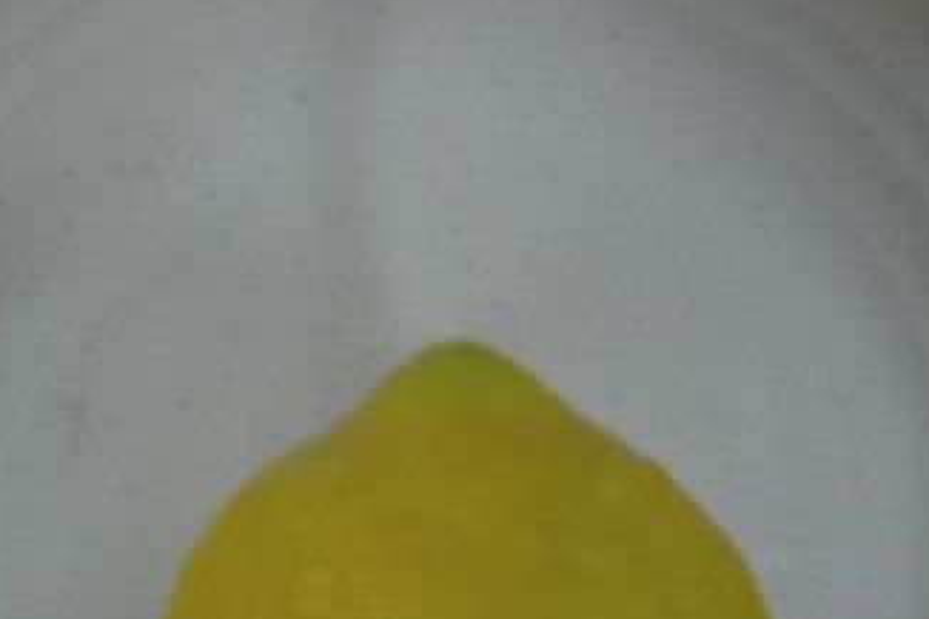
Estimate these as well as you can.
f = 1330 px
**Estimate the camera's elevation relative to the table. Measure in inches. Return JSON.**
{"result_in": 6.5}

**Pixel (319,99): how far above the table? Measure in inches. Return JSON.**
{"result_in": 0.0}

